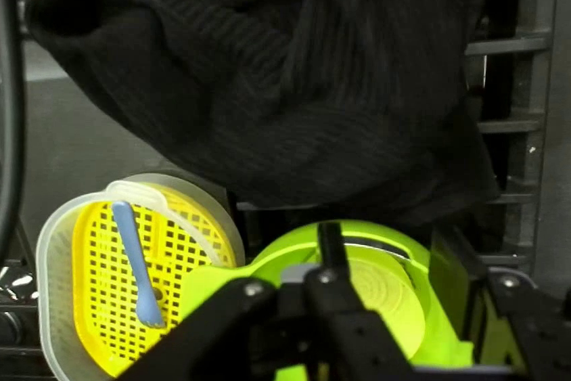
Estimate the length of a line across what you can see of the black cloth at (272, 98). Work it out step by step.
True span ≈ 24.4 cm
Endpoints: (88, 98), (465, 98)
Span in the image = 465 - 88 = 377 px
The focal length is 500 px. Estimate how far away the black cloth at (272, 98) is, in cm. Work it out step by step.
Depth = focal length × true span / span in the image = 500 × 24.4 / 377 = 32.4 cm
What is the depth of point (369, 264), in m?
0.37
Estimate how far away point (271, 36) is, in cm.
33.4
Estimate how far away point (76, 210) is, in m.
0.40
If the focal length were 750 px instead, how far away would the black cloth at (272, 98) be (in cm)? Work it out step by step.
Depth = focal length × true span / span in the image = 750 × 24.4 / 377 = 48.5 cm
